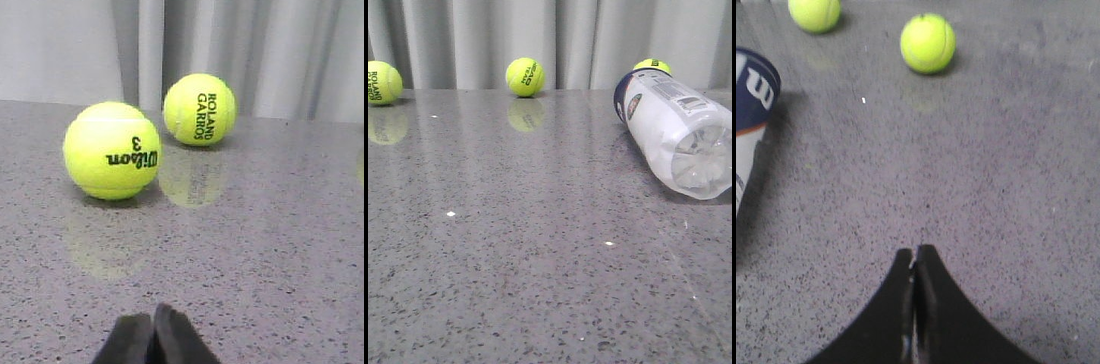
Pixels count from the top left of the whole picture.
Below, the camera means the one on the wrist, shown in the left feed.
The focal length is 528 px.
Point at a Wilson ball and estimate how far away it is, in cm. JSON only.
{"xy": [113, 150], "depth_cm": 33.7}
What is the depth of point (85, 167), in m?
0.343
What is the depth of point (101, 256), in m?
0.303
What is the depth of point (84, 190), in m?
0.362
